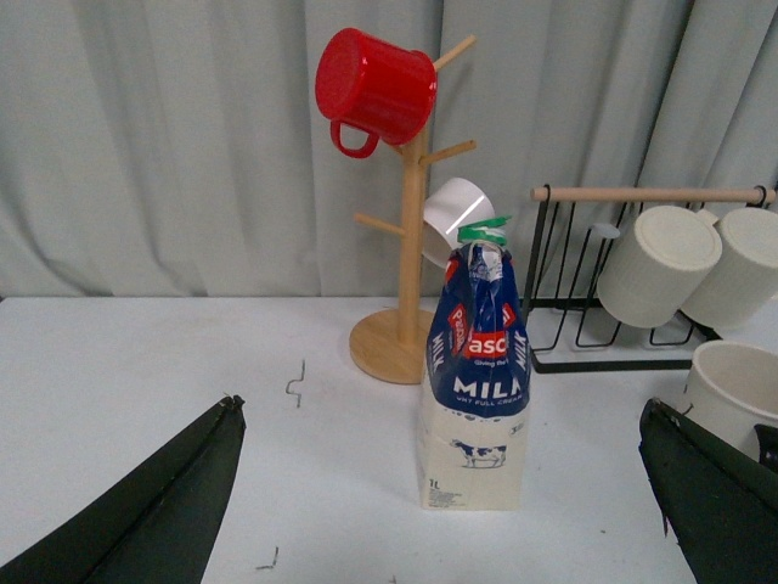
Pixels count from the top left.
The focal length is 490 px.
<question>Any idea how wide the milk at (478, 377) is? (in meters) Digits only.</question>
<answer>0.075</answer>
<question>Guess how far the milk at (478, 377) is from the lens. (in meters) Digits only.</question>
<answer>0.284</answer>
